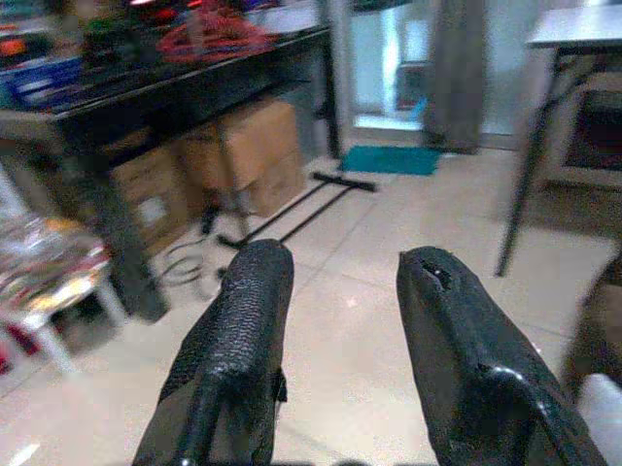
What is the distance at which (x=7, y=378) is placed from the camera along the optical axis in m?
1.15

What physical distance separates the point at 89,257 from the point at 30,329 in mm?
221

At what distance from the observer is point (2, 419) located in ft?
3.40

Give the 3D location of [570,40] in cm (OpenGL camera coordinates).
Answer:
(56.1, 42.8, -88.7)

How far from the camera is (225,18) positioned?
1.13m

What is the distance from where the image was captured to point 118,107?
104.9 centimetres

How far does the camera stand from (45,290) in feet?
3.31

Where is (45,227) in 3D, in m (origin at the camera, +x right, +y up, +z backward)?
(-0.718, 0.013, -1.042)

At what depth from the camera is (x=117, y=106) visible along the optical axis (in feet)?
3.43

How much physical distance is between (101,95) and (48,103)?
150 mm

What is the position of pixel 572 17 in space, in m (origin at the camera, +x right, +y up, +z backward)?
(0.719, 0.608, -1.131)

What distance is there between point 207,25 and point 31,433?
1.17m

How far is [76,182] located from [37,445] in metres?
0.65

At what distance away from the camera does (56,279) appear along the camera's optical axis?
1029 millimetres

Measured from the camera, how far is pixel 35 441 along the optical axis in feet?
3.19

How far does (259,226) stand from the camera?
1.66 metres
